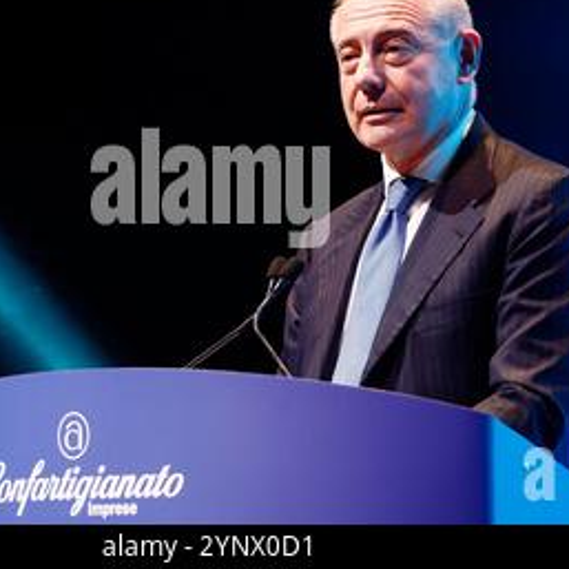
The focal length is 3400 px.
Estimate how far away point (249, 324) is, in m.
6.20
